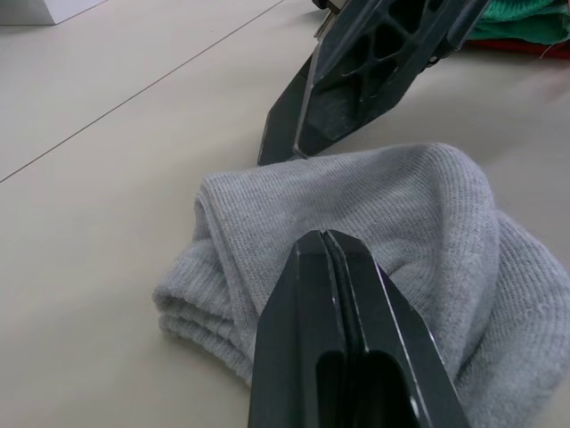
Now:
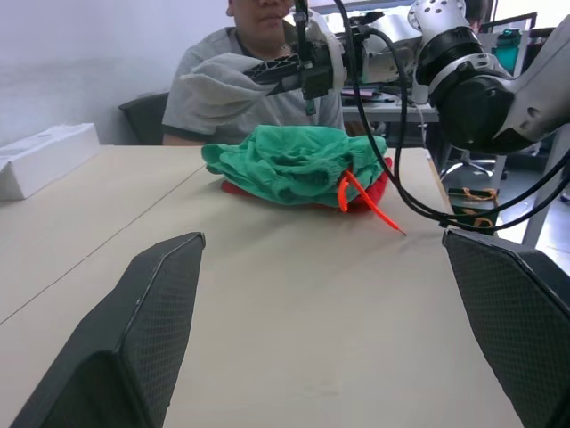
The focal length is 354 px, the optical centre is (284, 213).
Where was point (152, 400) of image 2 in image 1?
on the gripper
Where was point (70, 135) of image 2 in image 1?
out of view
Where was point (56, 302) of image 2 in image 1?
[79, 157]
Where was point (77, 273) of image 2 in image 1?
[113, 118]
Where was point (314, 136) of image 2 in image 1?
out of view
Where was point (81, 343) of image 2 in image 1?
on the gripper
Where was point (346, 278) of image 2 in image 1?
out of view
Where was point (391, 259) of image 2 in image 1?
out of view
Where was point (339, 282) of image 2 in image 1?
out of view
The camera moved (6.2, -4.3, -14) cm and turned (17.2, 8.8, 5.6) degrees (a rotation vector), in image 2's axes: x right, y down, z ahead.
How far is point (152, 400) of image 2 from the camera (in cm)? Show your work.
Match in image 1: it moves with the camera, so can't triangulate
Depth ≈ 6.3 cm
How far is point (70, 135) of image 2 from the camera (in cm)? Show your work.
Match in image 1: out of view, so can't triangulate
Depth ≈ 68.5 cm
